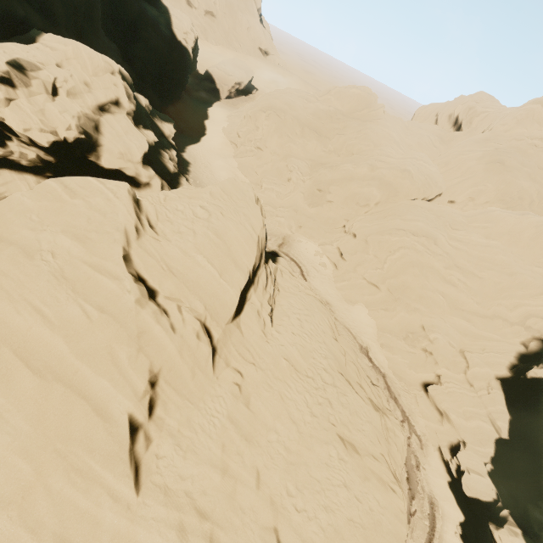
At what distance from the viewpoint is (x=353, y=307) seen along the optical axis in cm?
2953

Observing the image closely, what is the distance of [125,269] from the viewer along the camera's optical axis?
32.6 ft

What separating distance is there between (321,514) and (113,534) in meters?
7.07

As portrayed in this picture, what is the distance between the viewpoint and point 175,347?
10.1 metres

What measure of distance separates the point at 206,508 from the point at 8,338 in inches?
324

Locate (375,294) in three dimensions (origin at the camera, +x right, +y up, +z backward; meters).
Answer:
(11.13, -2.50, -29.06)

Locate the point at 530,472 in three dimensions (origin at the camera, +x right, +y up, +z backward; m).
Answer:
(16.96, -13.13, -17.77)

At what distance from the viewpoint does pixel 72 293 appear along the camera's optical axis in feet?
30.3

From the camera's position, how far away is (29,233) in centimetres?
983

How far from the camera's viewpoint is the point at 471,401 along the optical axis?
69.8 ft

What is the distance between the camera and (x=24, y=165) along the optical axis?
70.5ft

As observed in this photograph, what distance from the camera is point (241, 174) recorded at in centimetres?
4138

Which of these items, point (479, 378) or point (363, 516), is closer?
point (363, 516)

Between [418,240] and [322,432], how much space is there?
21.1 m

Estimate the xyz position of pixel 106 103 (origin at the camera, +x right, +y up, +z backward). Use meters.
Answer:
(-14.21, 14.43, -23.38)

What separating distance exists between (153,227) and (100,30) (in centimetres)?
3977

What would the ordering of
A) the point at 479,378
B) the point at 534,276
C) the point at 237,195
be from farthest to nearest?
the point at 534,276 > the point at 479,378 > the point at 237,195

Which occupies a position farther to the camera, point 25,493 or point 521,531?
point 521,531

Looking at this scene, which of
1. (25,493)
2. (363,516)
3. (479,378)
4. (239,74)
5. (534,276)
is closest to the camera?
(25,493)

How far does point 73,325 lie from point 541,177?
4541cm

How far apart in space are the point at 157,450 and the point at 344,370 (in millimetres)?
11319

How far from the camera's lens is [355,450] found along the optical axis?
1308 centimetres

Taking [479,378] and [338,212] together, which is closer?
[479,378]
